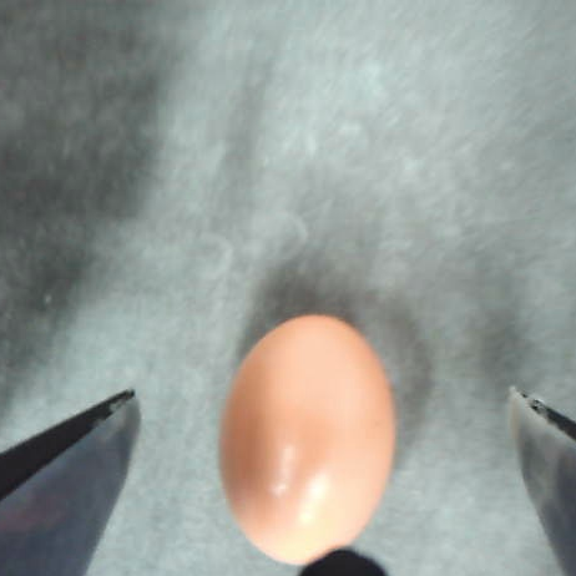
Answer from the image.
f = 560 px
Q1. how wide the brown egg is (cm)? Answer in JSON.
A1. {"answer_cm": 4.2}

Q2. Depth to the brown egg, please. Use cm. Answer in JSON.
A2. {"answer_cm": 12.7}

